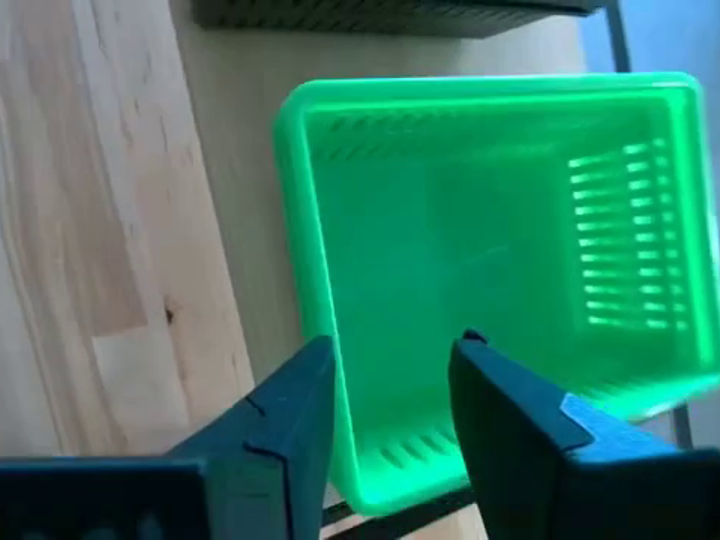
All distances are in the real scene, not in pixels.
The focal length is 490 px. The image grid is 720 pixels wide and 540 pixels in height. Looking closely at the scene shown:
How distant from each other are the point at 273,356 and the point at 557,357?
0.238 m

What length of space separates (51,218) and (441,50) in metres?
0.314

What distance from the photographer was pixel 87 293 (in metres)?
0.295

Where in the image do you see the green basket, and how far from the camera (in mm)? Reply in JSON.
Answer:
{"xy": [506, 257], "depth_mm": 403}

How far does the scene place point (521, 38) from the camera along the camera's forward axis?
431 mm

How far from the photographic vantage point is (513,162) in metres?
0.404

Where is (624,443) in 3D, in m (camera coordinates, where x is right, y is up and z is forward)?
(0.034, -0.022, 0.062)

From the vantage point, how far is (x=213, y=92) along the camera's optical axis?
32.6 cm

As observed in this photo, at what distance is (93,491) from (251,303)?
1.008ft

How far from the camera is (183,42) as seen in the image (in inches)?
12.50

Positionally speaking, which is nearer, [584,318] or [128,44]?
[128,44]

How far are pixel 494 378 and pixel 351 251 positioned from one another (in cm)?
26.9

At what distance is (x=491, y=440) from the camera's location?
8.2 cm

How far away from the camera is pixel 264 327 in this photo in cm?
34.0

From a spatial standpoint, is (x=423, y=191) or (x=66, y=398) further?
(x=423, y=191)

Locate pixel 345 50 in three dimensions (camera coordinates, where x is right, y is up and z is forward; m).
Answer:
(-0.011, 0.165, 0.364)

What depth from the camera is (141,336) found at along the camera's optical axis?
307mm

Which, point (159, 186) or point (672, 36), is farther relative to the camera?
point (672, 36)
